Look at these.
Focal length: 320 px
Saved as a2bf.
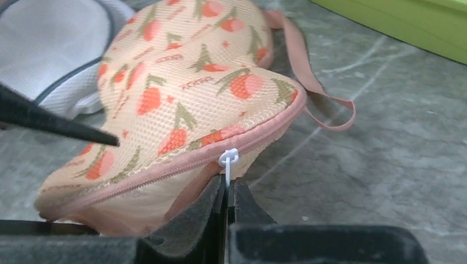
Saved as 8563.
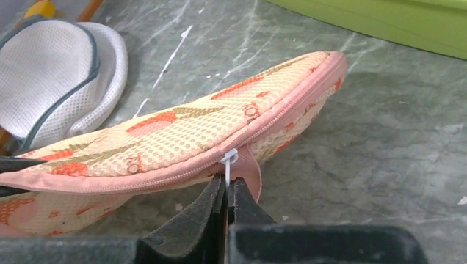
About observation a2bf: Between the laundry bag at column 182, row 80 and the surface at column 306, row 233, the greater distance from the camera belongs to the laundry bag at column 182, row 80.
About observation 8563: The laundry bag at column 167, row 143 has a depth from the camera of 5.9 in.
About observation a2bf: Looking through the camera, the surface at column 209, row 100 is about 7.3 in away.
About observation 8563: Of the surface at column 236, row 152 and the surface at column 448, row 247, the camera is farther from the surface at column 448, row 247.
